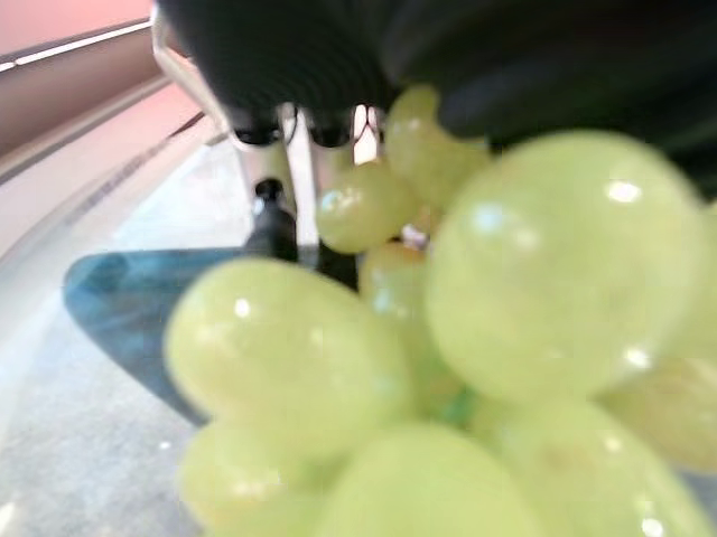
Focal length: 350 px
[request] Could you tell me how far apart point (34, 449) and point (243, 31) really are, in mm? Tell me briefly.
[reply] It's about 184 mm.
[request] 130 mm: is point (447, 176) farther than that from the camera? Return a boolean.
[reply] false
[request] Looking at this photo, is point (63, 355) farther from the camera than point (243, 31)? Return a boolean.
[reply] true
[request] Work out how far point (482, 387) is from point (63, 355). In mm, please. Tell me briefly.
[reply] About 217 mm.
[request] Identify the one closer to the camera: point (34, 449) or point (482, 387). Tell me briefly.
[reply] Point (482, 387), by the look of it.
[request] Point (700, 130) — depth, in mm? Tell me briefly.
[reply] It's roughly 45 mm from the lens.
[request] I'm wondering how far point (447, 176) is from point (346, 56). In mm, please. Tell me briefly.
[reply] The distance is about 31 mm.
